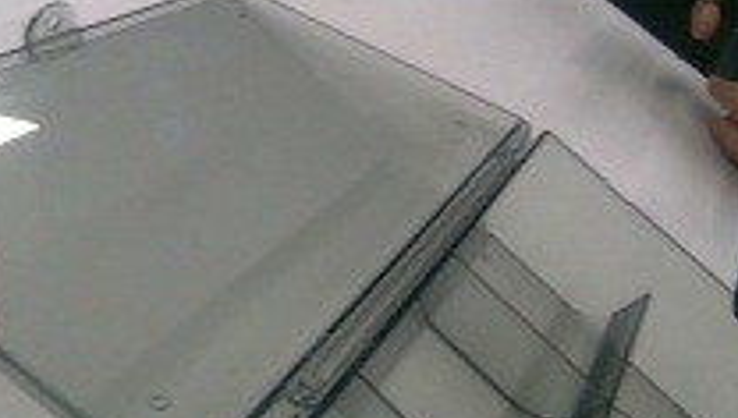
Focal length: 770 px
camera to pixel column 250, row 182 distance pls -> 23.4 cm
Judging from the image, how far is pixel column 54, row 221 from pixel column 643, row 327? -> 19.4 cm
Which lies at a shorter distance from the camera: pixel column 700, row 104 or the lid at column 182, row 193? -> the lid at column 182, row 193
